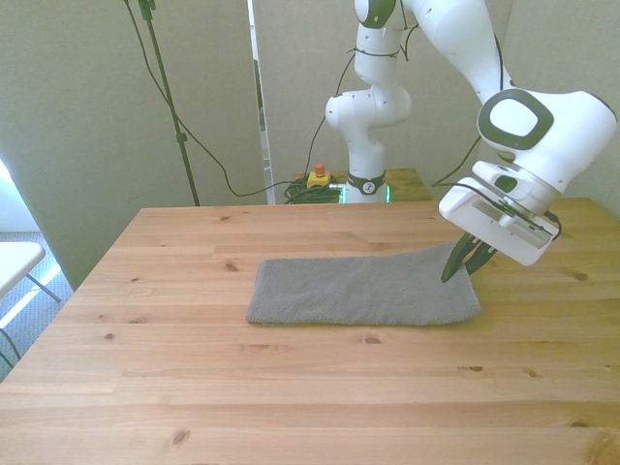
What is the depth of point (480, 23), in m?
0.64
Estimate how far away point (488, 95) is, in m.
0.70
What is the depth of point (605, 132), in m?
0.52
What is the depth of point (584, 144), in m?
0.53
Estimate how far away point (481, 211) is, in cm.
59.4
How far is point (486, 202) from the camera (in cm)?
59.1
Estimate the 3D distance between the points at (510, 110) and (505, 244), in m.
0.21
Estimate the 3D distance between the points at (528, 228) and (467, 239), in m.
0.10
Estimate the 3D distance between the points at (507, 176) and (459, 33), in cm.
28.0
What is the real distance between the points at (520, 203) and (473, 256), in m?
0.12
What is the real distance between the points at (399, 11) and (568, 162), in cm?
45.2
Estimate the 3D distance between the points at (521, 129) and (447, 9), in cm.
25.2
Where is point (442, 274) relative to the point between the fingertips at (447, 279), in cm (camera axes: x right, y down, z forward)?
-1.2, -1.0, -0.8
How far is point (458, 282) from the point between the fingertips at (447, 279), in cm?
2.0
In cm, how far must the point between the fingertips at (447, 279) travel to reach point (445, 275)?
2.2
